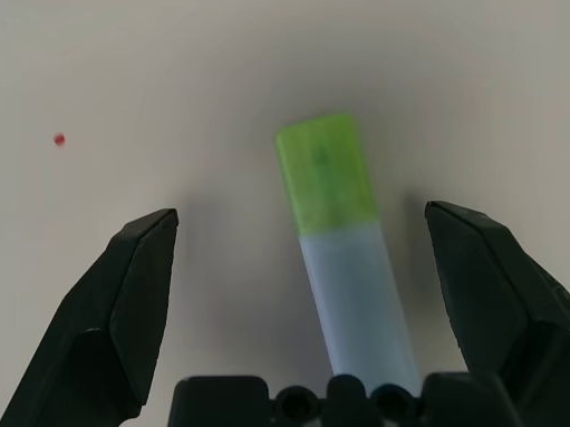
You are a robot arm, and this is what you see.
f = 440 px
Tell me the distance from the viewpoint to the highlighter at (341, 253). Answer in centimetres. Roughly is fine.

13 centimetres

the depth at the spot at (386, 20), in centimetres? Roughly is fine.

14 centimetres

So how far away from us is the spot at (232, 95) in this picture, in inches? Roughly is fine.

6 inches

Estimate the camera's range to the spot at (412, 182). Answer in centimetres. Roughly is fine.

14 centimetres

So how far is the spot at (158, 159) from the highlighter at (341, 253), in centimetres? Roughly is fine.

7 centimetres

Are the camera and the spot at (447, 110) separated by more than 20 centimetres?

no

